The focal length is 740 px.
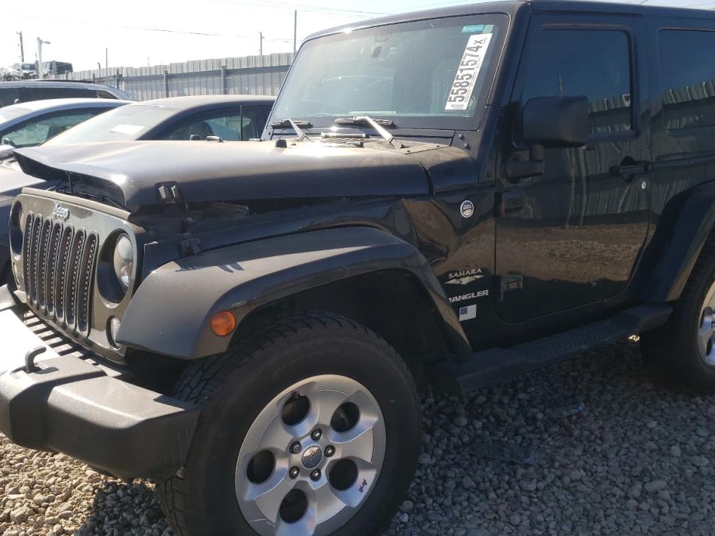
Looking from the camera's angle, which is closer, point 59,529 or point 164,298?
point 164,298

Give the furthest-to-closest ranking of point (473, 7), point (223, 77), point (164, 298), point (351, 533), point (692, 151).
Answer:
point (223, 77)
point (692, 151)
point (473, 7)
point (351, 533)
point (164, 298)

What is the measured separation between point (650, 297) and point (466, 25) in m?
1.73

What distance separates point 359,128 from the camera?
3472mm

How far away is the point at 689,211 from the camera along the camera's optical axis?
12.9 feet

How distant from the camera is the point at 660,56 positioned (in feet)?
12.8

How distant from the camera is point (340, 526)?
2631 mm

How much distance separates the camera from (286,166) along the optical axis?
272 centimetres

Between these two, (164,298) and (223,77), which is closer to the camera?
(164,298)

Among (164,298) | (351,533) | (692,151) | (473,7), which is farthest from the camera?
(692,151)

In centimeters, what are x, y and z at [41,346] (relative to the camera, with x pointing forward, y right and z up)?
(264, -113, -28)

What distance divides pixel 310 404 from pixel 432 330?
637 mm

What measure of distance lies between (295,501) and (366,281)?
862mm

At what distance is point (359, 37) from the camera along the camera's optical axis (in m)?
3.85

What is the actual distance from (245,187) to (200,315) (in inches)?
23.6

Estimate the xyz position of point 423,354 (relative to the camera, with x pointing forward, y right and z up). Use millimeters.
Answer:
(3022, 273, -357)

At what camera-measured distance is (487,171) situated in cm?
312

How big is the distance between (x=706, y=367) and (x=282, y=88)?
9.52 feet

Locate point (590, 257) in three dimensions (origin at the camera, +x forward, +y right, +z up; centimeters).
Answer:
(365, 116, 5)

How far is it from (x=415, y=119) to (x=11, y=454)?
8.36ft

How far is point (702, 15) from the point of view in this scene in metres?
4.20

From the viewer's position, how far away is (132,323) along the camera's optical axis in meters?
2.26
